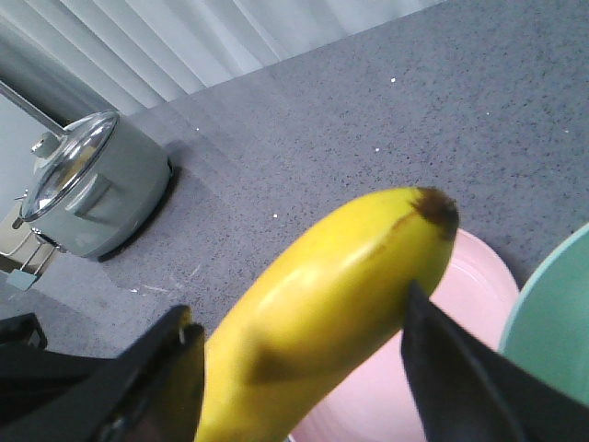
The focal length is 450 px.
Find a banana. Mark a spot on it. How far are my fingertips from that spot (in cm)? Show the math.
Where the fingertips would meet: at (303, 334), depth: about 11.7 cm
Banana: at (322, 308), depth: about 11.8 cm
Forward = object depth - fingertip depth = 11.8 - 11.7 = 0.1 cm
Right of the fingertips: about 0.5 cm
Down from the fingertips: about -0.6 cm
Total distance = sqrt(forward^2 + right^2 + down^2) = sqrt(0.1^2 + 0.5^2 + (-0.6)^2) = 0.8 cm
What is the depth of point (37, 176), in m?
0.774
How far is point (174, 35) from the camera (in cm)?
91.9
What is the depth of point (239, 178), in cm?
67.4
